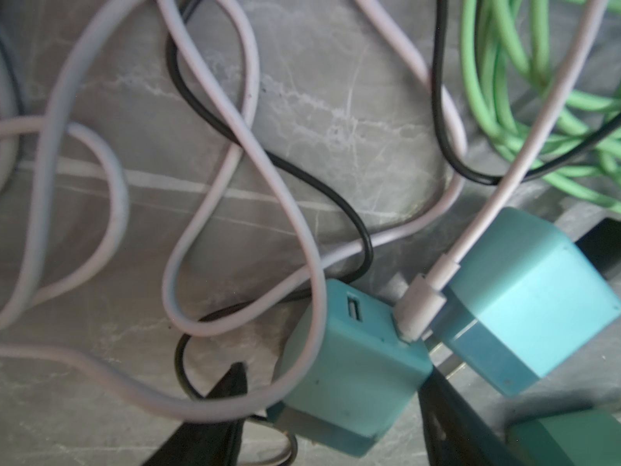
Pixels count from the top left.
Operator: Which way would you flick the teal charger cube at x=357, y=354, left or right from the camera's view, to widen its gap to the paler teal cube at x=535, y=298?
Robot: left
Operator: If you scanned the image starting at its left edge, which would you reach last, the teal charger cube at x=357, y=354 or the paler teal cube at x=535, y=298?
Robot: the paler teal cube
